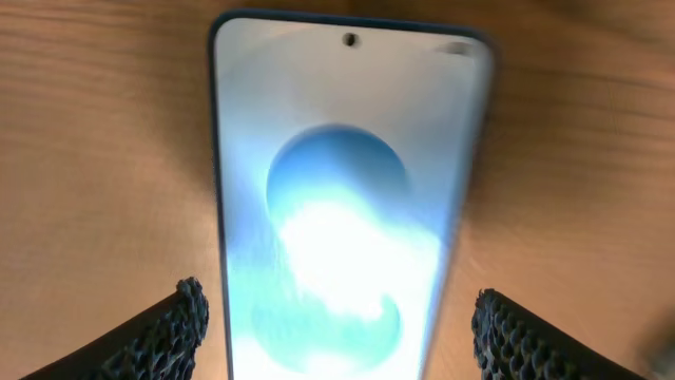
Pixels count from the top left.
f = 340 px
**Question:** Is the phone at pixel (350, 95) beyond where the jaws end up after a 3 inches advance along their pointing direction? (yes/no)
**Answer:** no

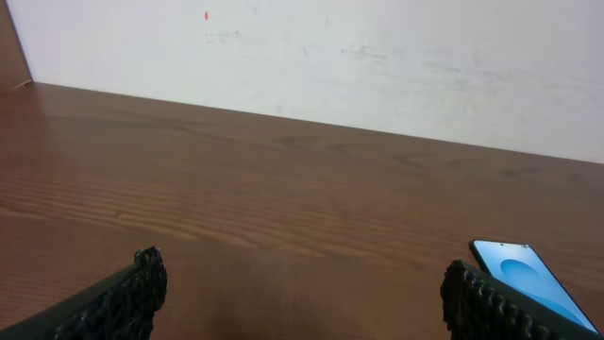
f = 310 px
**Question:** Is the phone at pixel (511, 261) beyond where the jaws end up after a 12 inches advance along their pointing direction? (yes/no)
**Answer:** no

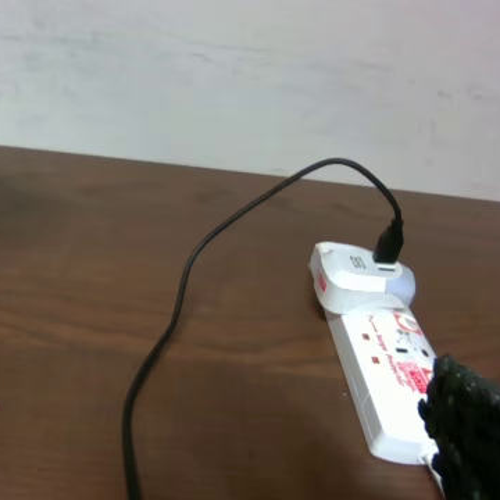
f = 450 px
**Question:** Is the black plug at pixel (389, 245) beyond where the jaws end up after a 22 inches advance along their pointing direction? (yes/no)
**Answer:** no

